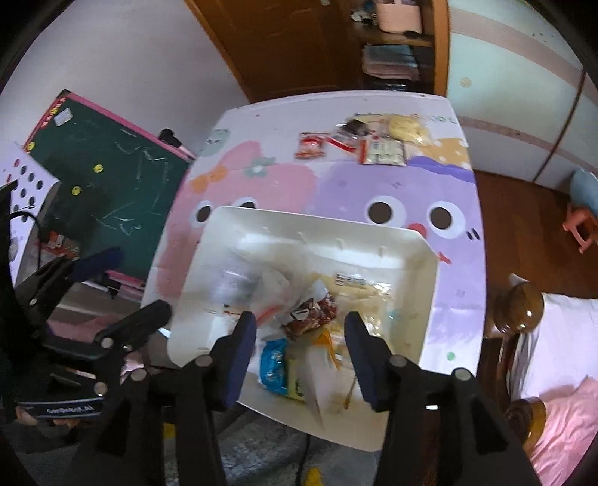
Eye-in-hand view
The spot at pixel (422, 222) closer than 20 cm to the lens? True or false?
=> false
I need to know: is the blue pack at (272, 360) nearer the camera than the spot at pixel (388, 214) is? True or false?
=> true
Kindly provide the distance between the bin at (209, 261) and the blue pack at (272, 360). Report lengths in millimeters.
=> approximately 174 mm
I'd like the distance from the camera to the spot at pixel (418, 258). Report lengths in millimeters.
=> approximately 263 mm
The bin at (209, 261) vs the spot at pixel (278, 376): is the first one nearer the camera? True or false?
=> false
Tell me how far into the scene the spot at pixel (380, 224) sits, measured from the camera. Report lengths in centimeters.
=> approximately 33 cm
